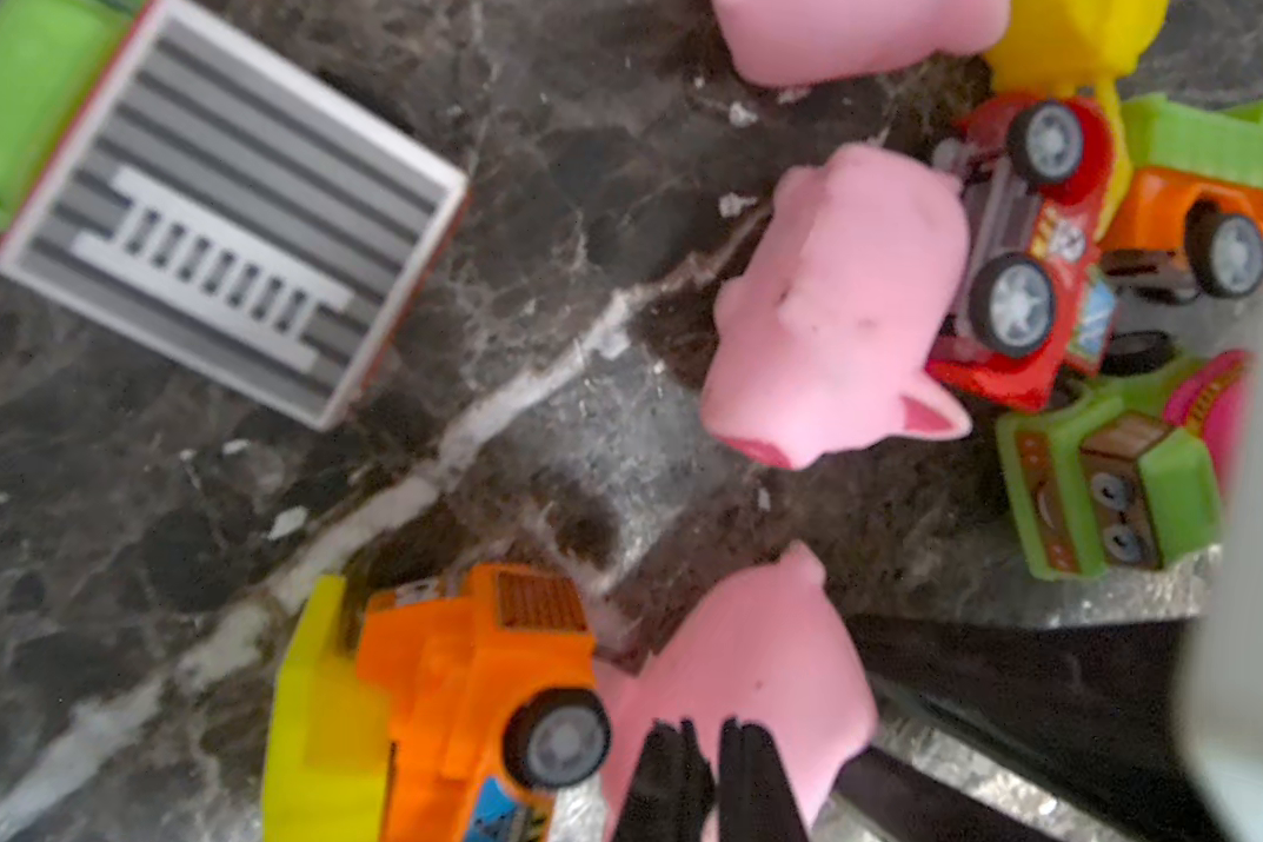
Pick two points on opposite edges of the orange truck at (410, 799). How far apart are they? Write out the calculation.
Physical span: about 3.1 cm
Edge pixels: (263, 799), (554, 799)
Span in pixels = 554 - 263 = 291 px
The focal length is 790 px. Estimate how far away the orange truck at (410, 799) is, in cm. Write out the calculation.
Distance from the camera = focal length * physical span / span in pixels = 790 * 3.1 / 291 = 8.4 cm
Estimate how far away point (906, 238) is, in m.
0.105
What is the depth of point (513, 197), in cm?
11.4
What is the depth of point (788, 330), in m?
0.101
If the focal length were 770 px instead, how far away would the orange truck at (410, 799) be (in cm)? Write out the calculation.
Distance from the camera = focal length * physical span / span in pixels = 770 * 3.1 / 291 = 8.2 cm
